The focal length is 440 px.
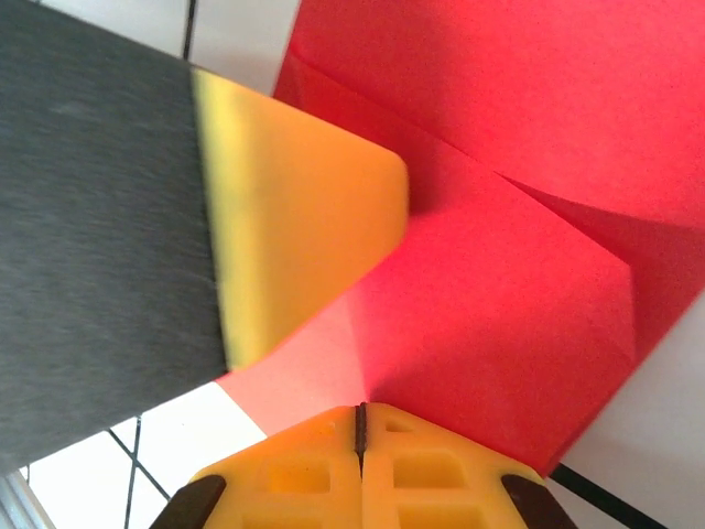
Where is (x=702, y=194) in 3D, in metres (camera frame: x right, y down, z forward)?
(0.051, -0.011, 0.062)

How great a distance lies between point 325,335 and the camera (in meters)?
0.106

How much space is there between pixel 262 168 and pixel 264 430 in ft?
0.317

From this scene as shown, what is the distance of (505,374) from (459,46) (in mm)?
61

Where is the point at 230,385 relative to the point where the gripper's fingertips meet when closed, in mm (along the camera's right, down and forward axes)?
(-39, 1, 38)

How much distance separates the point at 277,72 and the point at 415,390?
0.081 metres

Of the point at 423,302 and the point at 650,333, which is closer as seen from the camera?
the point at 650,333

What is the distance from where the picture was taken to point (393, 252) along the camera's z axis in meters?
0.092

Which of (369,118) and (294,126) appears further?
(369,118)

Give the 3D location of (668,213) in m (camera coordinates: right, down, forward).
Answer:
(0.047, -0.008, 0.065)

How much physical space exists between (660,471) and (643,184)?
46mm

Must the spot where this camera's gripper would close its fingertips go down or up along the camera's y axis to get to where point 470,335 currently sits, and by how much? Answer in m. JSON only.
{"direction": "up", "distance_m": 0.021}

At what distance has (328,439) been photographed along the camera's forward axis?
0.075m

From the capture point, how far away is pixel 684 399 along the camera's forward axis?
67mm

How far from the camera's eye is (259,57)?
4.24 inches

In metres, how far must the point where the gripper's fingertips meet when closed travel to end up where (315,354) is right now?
0.024

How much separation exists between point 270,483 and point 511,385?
47 mm

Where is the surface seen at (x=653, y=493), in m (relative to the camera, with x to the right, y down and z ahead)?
(0.050, 0.037, 0.071)

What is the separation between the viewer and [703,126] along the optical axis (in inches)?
2.41

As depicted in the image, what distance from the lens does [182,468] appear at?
0.505 feet

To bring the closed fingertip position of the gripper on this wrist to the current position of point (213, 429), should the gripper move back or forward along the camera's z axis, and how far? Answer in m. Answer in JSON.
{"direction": "forward", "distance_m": 0.047}

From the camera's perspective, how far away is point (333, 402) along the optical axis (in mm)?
108

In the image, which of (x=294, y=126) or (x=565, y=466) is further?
(x=565, y=466)

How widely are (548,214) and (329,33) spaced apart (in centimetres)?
6.1

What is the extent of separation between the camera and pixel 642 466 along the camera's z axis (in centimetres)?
7.2
